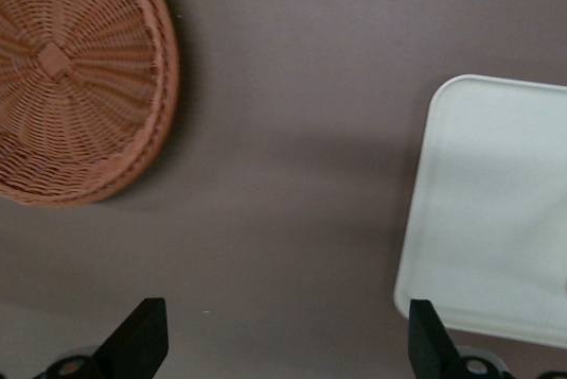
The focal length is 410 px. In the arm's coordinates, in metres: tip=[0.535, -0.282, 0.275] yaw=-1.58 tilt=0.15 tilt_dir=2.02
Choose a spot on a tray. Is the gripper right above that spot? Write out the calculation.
Tray: pixel (489, 188)
Spot straight below the gripper: (342, 163)
Offset right in the picture: about 0.146 m
Offset up in the picture: about -0.024 m
Picture right, in the arm's axes = (cos(yaw), sin(yaw)) = (cos(-1.58), sin(-1.58)) = (-0.009, -1.000)
Picture up, in the arm's axes = (-sin(yaw), cos(yaw)) = (1.000, -0.009)
Move = offset right * picture right + offset up * picture up = 0.146 * (-0.009, -1.000) + (-0.024) * (1.000, -0.009) = (-0.025, -0.146) m
Goal = tip + move = (0.535, -0.282) + (-0.025, -0.146) = (0.510, -0.428) m
Distance to move = sqrt((-0.025)^2 + (-0.146)^2) = 0.148 m
Lined up (within 0.02 m)? 0.148 >= 0.02, so no
